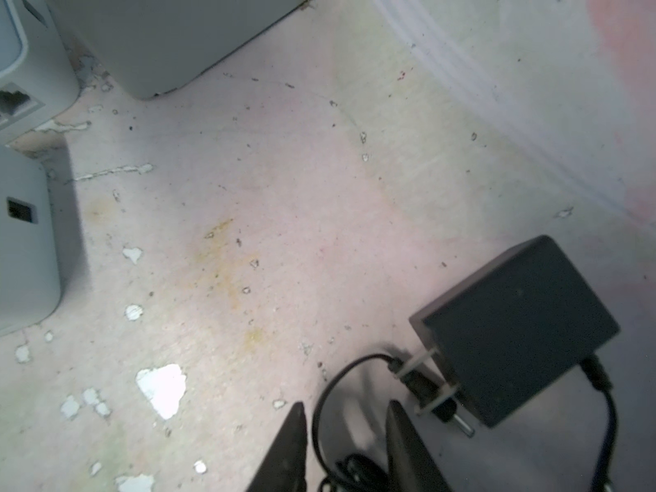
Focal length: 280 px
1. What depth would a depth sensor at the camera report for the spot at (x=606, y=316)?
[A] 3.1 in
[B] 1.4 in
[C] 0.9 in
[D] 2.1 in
A
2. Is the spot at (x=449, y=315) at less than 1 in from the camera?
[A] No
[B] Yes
A
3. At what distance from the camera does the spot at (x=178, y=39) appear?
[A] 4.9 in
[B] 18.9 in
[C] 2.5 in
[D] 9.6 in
A
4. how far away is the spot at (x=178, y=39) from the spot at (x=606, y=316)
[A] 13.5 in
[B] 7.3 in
B
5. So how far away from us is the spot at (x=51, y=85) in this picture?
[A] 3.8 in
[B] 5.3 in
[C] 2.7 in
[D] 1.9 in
B
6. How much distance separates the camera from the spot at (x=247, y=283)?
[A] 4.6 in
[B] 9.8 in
A
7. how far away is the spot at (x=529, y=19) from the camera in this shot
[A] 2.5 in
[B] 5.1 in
B
